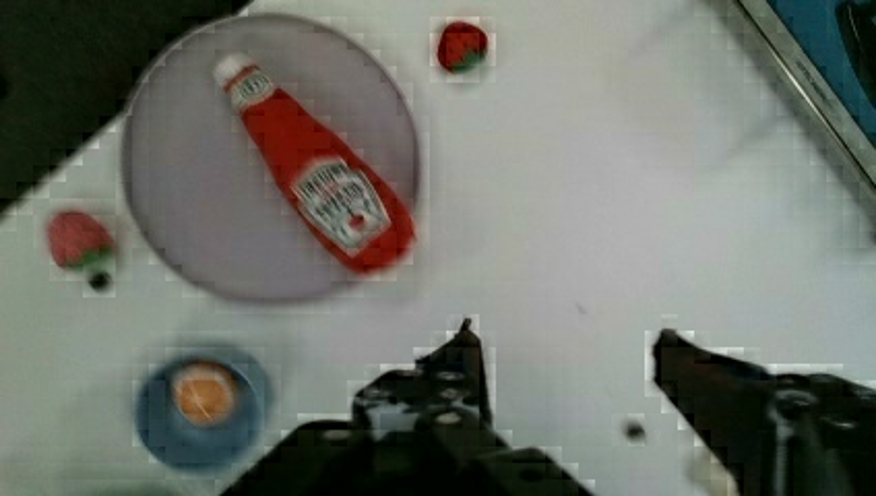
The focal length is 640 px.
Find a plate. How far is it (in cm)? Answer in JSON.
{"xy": [224, 230], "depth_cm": 53.4}
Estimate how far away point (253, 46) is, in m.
0.529
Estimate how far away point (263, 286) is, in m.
0.540
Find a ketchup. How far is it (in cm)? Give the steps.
Position in the image: (354, 213)
Edge pixels: (216, 75), (397, 256)
Size in pixels = √((397 - 216)² + (256 - 75)²) = 256 px
Actual size ≈ 21.4 cm
Distance = focal length × actual size / size in pixels = 640 × 21.4 / 256 = 53.5 cm
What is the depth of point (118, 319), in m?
0.543
